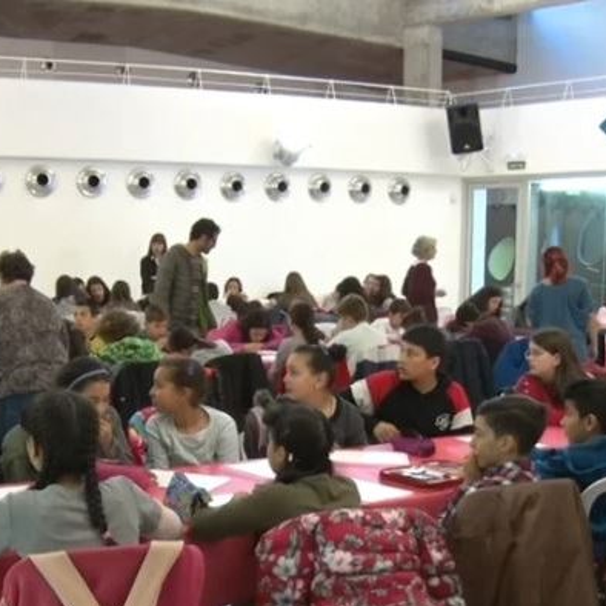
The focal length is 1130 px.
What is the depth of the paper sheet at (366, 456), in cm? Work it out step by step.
Edge pixels: (331, 453), (410, 459)
True size: about 25.9 cm
Size in the image = sqrt((410 - 331)^2 + (459 - 453)^2) = 79 px
Distance from the camera = focal length * true size / size in the image = 1130 * 25.9 / 79 = 370.5 cm
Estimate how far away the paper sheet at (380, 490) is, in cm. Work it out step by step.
Edge pixels: (355, 483), (413, 493)
True size: about 16.8 cm
Size in the image = sqrt((413 - 355)^2 + (493 - 483)^2) = 59 px
Distance from the camera = focal length * true size / size in the image = 1130 * 16.8 / 59 = 321.8 cm
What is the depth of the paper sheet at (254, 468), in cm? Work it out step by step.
Edge pixels: (229, 468), (271, 468)
True size: about 13.4 cm
Size in the image = 271 - 229 = 42 px
Distance from the camera = focal length * true size / size in the image = 1130 * 13.4 / 42 = 360.5 cm
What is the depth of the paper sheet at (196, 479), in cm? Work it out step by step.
Edge pixels: (152, 474), (231, 480)
True size: about 23.7 cm
Size in the image = sqrt((231 - 152)^2 + (480 - 474)^2) = 79 px
Distance from the camera = focal length * true size / size in the image = 1130 * 23.7 / 79 = 339.0 cm
